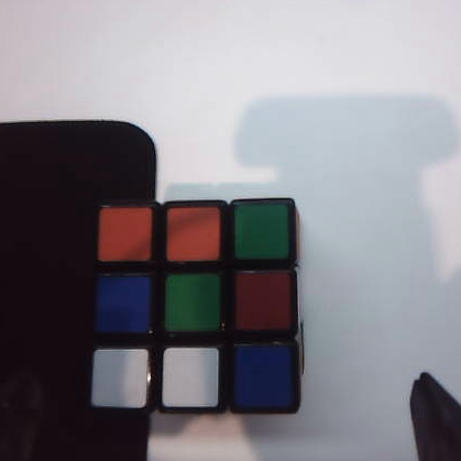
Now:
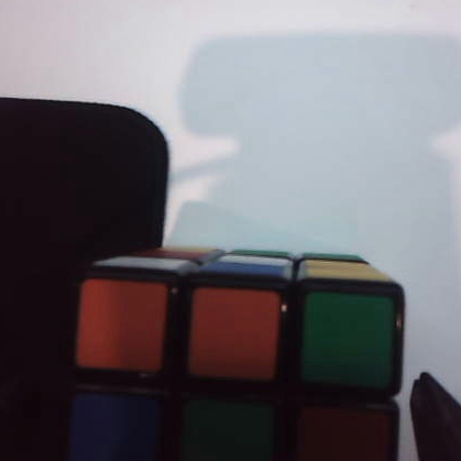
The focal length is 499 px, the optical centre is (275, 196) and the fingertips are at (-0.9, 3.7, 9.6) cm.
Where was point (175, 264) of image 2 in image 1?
[158, 201]
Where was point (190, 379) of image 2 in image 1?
[167, 263]
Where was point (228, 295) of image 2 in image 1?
[188, 211]
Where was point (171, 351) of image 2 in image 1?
[155, 248]
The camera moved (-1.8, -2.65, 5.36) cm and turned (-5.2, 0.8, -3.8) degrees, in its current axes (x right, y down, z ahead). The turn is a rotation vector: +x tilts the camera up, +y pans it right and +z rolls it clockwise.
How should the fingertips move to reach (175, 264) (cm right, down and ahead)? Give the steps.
Same point in image 1: (158, 201)
Lens distortion: small
With the camera's turn undone = (158, 201) rotated by (5.2, -0.8, 3.8) degrees = (152, 148)
Parallax in y = 148 − 264 = -116 px
Pixels from centre = 148 − 196 = -48 px
Depth = (focal length × move down − pixels from centre × move ahead) / parallax = (499 × (-2.65) − (-48) × 5.36) / (-116) = (-1322.35 − (-257.28)) / (-116) = -1065.07 / (-116) = 9.2 cm
Right of the camera = (x − centre x) × depth / focal length = (175 − 275) × 9.2 / 499 = -1.8 cm
Down from the camera = (y − centre y) × depth / focal length = (264 − 196) × 9.2 / 499 = 1.3 cm
From the fingertips = (right, down, depth) − fingertips = (-1.8, 1.3, 9.2) − (-0.9, 3.7, 9.6) = (-0.9, -2.4, -0.4) cm
Would the fingertips close on that exact spot? no
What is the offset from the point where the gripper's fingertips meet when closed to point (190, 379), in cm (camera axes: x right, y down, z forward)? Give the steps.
Same point in image 1: (167, 263)
Lens distortion: small
With the camera's turn undone = (167, 263) rotated by (5.2, -0.8, 3.8) degrees = (158, 210)
Parallax in y = 210 − 379 = -169 px
Pixels from centre = 210 − 196 = 14 px
Depth = (focal length × move down − pixels from centre × move ahead) / parallax = (499 × (-2.65) − 14 × 5.36) / (-169) = (-1322.35 − 75.04) / (-169) = -1397.39 / (-169) = 8.3 cm
Right of the camera = (x − centre x) × depth / focal length = (190 − 275) × 8.3 / 499 = -1.4 cm
Down from the camera = (y − centre y) × depth / focal length = (379 − 196) × 8.3 / 499 = 3.0 cm
From the fingertips = (right, down, depth) − fingertips = (-1.4, 3.0, 8.3) − (-0.9, 3.7, 9.6) = (-0.5, -0.7, -1.3) cm
Would the fingertips close on that exact spot? maybe
